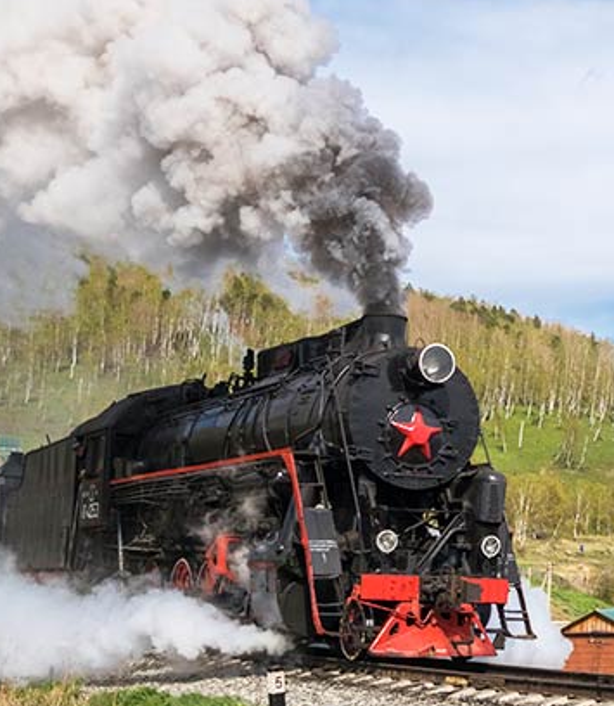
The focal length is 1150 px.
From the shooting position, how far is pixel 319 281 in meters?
18.3

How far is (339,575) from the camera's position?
13292 mm

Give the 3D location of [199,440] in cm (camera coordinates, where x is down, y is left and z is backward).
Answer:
(130, 159, -1718)

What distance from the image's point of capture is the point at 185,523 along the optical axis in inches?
658

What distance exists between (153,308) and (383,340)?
56393 millimetres

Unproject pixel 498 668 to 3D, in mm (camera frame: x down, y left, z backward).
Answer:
(3738, -2271, -13424)

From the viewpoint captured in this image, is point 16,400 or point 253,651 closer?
point 253,651

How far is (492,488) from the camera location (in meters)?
14.5

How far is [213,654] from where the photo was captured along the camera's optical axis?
1610cm

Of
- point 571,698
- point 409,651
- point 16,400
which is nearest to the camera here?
point 571,698

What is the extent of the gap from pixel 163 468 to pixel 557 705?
30.9ft

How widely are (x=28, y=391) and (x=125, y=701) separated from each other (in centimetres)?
4758

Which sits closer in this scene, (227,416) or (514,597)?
(227,416)

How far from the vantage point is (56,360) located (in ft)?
196

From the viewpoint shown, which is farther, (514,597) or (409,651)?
(514,597)

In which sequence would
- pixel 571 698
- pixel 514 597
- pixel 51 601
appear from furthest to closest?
1. pixel 514 597
2. pixel 51 601
3. pixel 571 698

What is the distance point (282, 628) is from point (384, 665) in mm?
1397

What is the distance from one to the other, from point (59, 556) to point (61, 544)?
0.72ft

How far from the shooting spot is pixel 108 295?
54.7 m

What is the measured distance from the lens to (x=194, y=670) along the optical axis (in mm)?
15314

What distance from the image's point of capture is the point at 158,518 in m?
17.7

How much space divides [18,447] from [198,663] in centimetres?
3380

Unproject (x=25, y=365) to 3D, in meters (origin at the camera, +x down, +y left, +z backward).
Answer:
(0.64, 13.44, -55.85)
